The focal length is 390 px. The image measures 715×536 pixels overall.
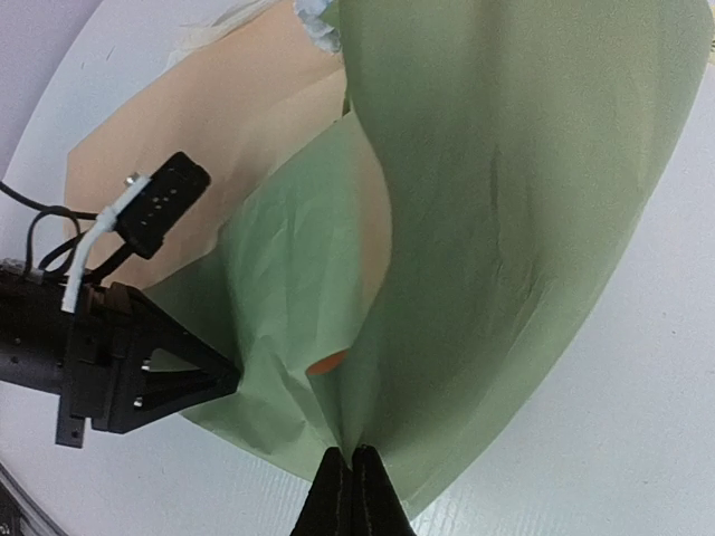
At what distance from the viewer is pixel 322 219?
235 millimetres

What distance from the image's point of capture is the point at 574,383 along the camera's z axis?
0.591 ft

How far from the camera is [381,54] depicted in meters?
0.26

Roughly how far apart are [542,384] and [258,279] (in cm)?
17.7

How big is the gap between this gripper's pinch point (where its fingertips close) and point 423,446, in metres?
0.11

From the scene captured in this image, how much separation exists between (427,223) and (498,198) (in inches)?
1.79

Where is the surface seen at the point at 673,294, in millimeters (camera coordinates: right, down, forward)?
(193, 15, 174)

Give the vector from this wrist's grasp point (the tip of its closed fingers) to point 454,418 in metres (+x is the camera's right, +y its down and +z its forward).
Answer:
(0.054, 0.028, 0.096)

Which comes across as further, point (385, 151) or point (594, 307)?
point (385, 151)

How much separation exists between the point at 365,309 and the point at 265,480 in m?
0.12

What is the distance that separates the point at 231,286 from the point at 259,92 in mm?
158

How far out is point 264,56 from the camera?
29.0 centimetres

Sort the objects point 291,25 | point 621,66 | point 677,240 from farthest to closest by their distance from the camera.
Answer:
point 291,25 > point 621,66 > point 677,240

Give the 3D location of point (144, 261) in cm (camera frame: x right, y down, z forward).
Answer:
(-15.8, -0.5, 26.9)

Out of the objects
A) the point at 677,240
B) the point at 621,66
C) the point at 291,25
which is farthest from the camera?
the point at 291,25

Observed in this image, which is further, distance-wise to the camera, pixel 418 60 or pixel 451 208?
pixel 418 60

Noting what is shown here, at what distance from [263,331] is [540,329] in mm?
159

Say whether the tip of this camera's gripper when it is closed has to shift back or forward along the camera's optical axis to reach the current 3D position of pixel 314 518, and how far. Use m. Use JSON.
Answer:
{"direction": "back", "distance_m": 0.030}

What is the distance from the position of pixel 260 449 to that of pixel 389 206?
0.544 ft

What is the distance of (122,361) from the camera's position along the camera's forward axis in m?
0.16

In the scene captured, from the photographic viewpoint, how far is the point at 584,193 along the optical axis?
0.20 metres

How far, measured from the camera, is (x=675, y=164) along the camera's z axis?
18.8 centimetres

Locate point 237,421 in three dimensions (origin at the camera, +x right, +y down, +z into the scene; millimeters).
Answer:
(-69, 94, 218)

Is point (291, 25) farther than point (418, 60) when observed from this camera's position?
Yes

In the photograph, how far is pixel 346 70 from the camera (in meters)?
0.26

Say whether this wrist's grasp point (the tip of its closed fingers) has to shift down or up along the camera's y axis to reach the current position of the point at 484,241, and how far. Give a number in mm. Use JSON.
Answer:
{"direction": "up", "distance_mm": 66}

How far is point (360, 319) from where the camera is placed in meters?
0.21
